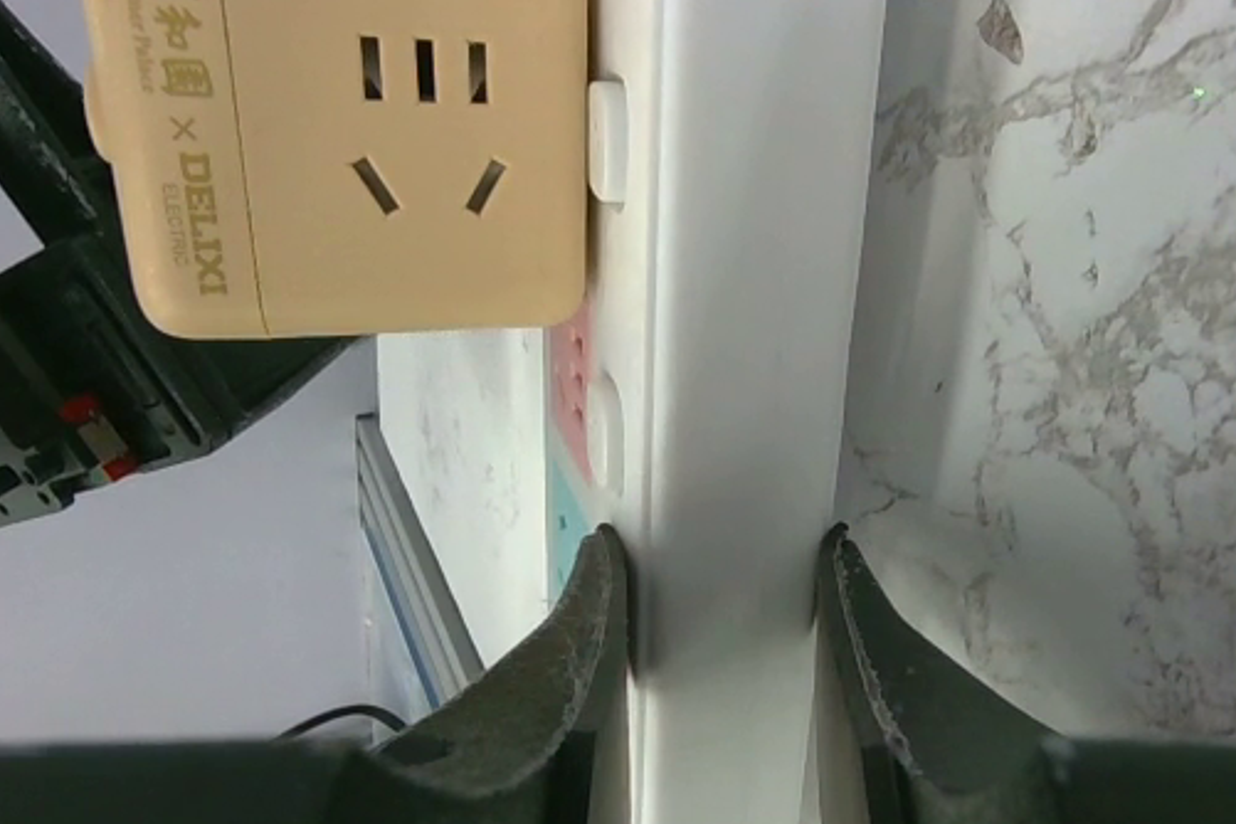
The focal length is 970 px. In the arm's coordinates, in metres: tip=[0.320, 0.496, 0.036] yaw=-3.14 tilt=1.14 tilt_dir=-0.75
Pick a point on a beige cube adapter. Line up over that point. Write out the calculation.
Beige cube adapter: pixel (334, 102)
Where the gripper would land: (858, 532)
Offset right in the image ≈ -0.009 m
Offset up in the image ≈ 0.065 m
Image right, in the arm's axes = (cos(yaw), sin(yaw)) = (cos(-3.14), sin(-3.14)) = (-1.000, -0.002)
Image up, in the arm's axes = (-sin(yaw), cos(yaw)) = (0.002, -1.000)
Move = offset right × image right + offset up × image up = -0.009 × (-1.000, -0.002) + 0.065 × (0.002, -1.000) = (0.009, -0.065) m
Goal = tip + move = (0.320, 0.496) + (0.009, -0.065) = (0.329, 0.431) m
Distance to move = √(0.009² + (-0.065)²) = 0.066 m
Lined up before moving (within 0.02 m)? 0.066 ≥ 0.02, so no
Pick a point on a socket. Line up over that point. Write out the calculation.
Socket: pixel (756, 198)
Where the gripper would land: (858, 532)
Offset right in the image ≈ 0.022 m, ignoring height (the point only appears left of the landing spot because of the viewpoint)
Offset up in the image ≈ 0.054 m
Image right, in the arm's axes = (cos(yaw), sin(yaw)) = (cos(-3.14), sin(-3.14)) = (-1.000, -0.002)
Image up, in the arm's axes = (-sin(yaw), cos(yaw)) = (0.002, -1.000)
Move = offset right × image right + offset up × image up = 0.022 × (-1.000, -0.002) + 0.054 × (0.002, -1.000) = (-0.022, -0.054) m
Goal = tip + move = (0.320, 0.496) + (-0.022, -0.054) = (0.298, 0.442) m
Distance to move = √((-0.022)² + (-0.054)²) = 0.058 m
Lined up before moving (within 0.02 m)? 0.058 ≥ 0.02, so no
